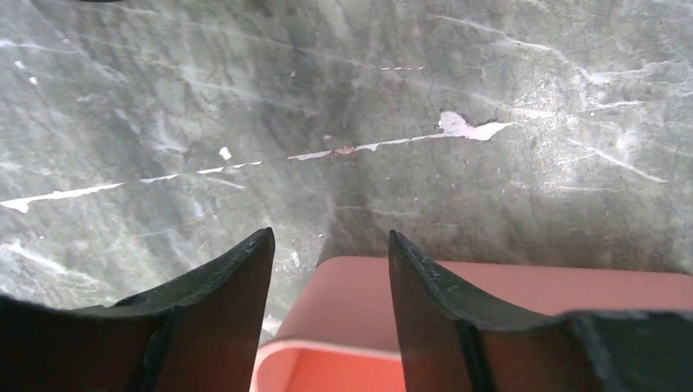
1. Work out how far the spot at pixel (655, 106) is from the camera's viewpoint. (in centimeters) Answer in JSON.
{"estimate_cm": 16.1}
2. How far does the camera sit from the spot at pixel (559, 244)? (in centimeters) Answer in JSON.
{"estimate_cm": 19.2}
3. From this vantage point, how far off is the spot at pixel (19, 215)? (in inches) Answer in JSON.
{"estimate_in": 9.6}
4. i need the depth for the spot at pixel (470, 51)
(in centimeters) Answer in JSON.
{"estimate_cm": 16.5}
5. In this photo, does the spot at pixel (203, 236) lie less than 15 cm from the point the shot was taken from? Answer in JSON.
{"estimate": false}
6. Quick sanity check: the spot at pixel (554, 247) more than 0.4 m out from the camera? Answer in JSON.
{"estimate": false}
